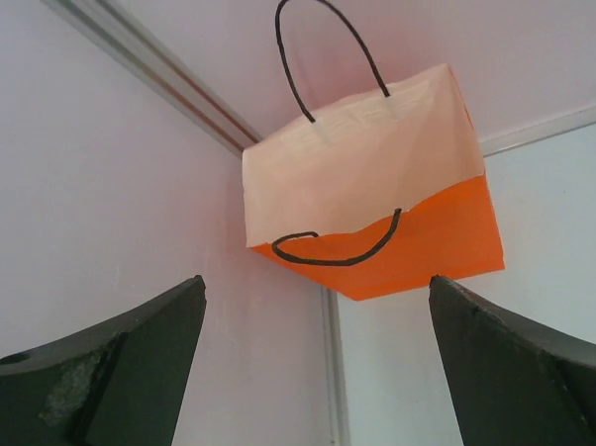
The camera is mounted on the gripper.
the orange paper bag @ <416, 232> L/R - right
